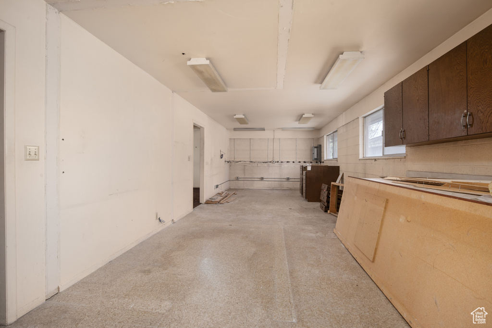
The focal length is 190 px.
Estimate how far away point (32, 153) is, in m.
1.49
